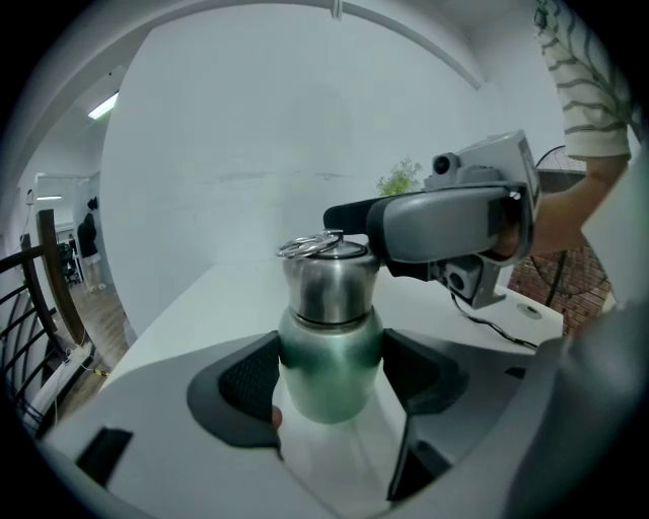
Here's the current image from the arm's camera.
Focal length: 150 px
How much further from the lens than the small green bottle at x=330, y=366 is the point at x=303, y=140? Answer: 0.338 meters
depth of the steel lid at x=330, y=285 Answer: 0.078 meters
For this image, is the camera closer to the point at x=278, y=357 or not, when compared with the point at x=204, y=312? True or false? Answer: true
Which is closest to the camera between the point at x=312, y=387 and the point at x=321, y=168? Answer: the point at x=312, y=387
